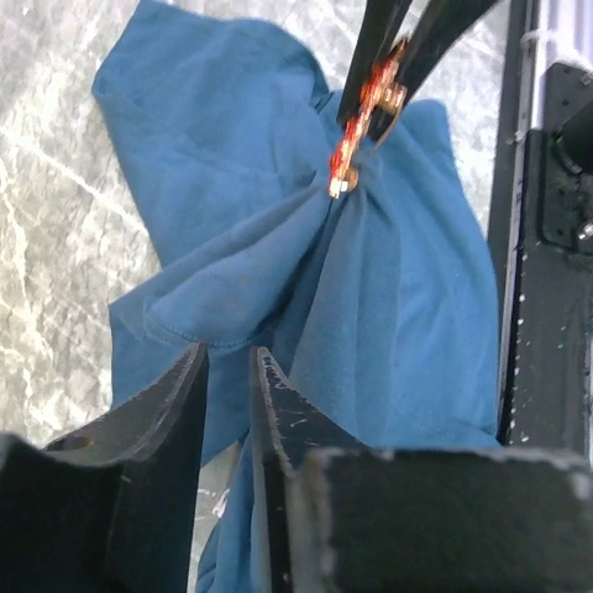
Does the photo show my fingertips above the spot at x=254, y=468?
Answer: Yes.
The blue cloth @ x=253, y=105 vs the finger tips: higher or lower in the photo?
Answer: The blue cloth @ x=253, y=105 is higher in the photo.
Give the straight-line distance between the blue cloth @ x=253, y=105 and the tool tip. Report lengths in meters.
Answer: Looks like 0.313 m.
